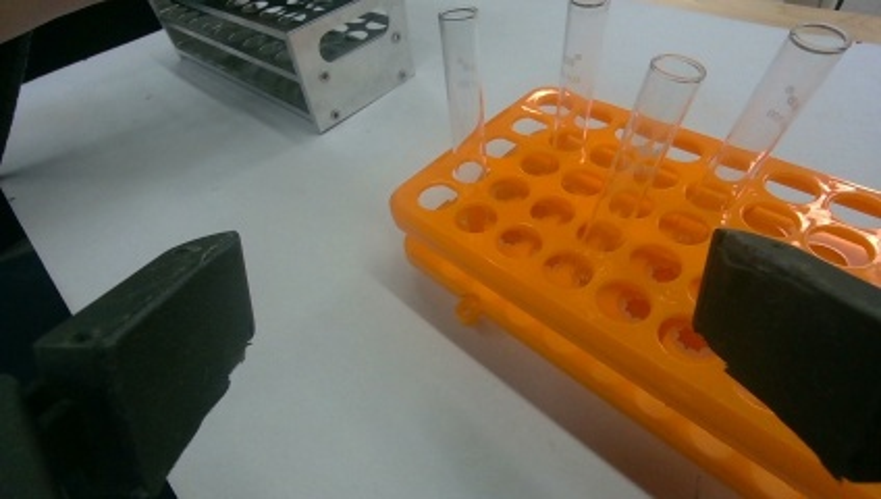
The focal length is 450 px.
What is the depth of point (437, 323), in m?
0.215
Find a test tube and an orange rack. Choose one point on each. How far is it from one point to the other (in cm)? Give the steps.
Test tube: pixel (466, 75), depth ≈ 18.0 cm
Orange rack: pixel (491, 217), depth ≈ 19.2 cm
Difference across the image ≈ 5.7 cm
Depth difference = 19.2 − 18.0 = 1.2 cm
Straight-line distance = √(difference across the image² + depth difference²) = √(5.7² + 1.2²) = 5.8 cm
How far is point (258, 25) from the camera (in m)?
0.301
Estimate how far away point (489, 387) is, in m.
0.191
